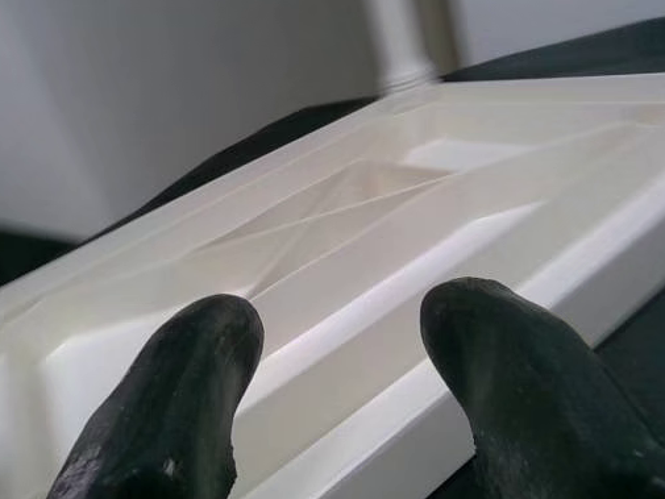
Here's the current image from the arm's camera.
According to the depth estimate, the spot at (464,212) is 11.8 in from the camera.
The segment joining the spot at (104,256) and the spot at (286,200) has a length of 5.1 in.
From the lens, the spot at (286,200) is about 14.8 in away.
